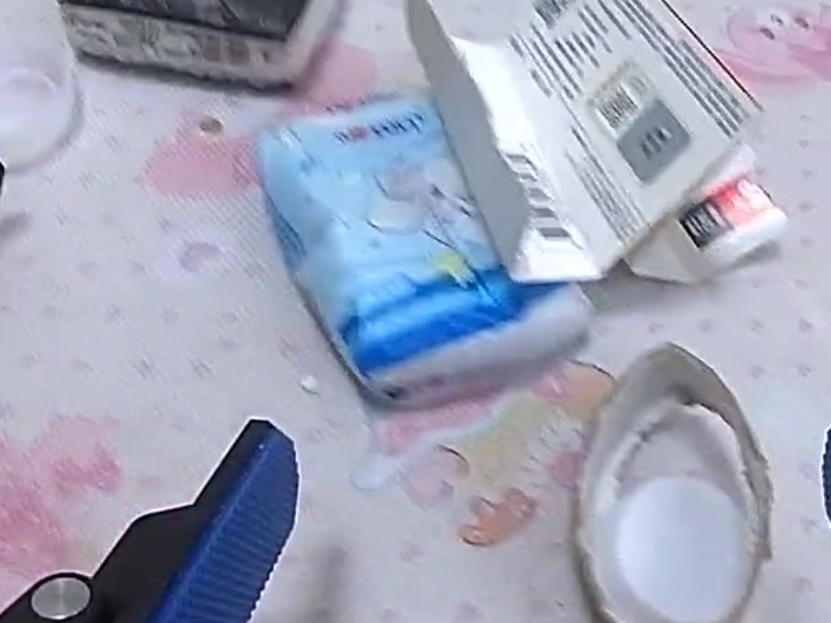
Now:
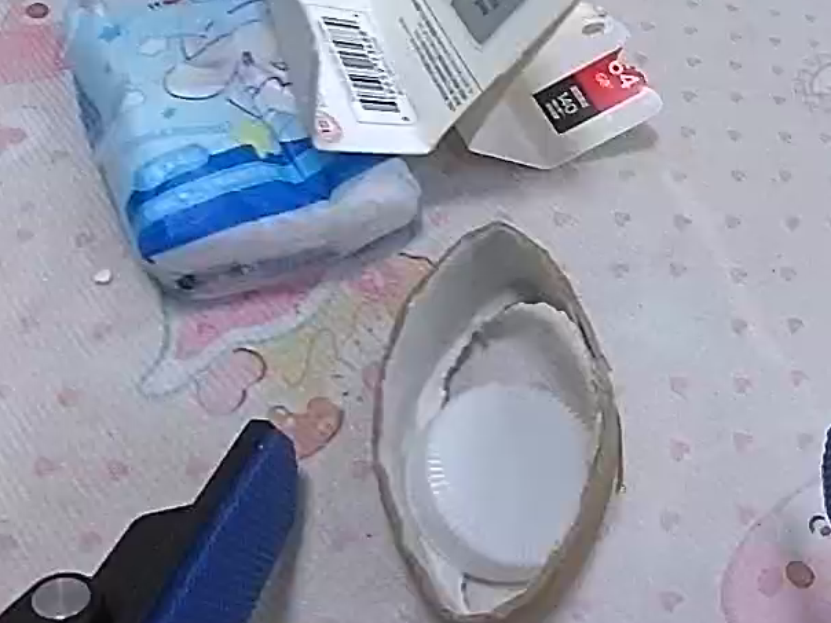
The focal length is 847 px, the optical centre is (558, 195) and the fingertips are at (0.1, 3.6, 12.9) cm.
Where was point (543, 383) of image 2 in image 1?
[698, 472]
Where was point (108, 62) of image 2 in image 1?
[309, 193]
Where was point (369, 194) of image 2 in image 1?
[549, 312]
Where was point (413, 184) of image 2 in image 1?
[585, 303]
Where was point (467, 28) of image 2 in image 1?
[631, 167]
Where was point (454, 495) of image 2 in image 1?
[638, 570]
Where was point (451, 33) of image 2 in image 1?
[617, 170]
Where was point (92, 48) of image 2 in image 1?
[291, 179]
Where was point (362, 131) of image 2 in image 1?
[544, 259]
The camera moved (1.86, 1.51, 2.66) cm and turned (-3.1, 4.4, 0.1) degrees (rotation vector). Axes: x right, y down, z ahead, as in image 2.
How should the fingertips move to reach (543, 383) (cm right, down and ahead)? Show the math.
In image 1: (698, 472)
Lens distortion: too large to triangulate
Estimated depth ~ 14.0 cm
Right of the camera = (x - centre x) * depth / focal length = (543 - 558) * 14.0 / 847 = -0.2 cm
Down from the camera = (y - centre y) * depth / focal length = (383 - 195) * 14.0 / 847 = 3.1 cm
From the fingertips = (right, down, depth) - fingertips = (-0.2, 3.1, 14.0) - (0.1, 3.6, 12.9) = (-0.3, -0.5, 1.1) cm
Is that point where the fingertips would close? maybe
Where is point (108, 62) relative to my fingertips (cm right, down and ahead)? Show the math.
In image 1: (309, 193)
Lens distortion: too large to triangulate
Estimated depth ~ 14.1 cm
Right of the camera ~ -8.4 cm
Down from the camera ~ -2.5 cm
From the fingertips = (right, down, depth) - fingertips = (-8.4, -2.5, 14.1) - (0.1, 3.6, 12.9) = (-8.5, -6.1, 1.2) cm
Is that point where the fingertips would close? no
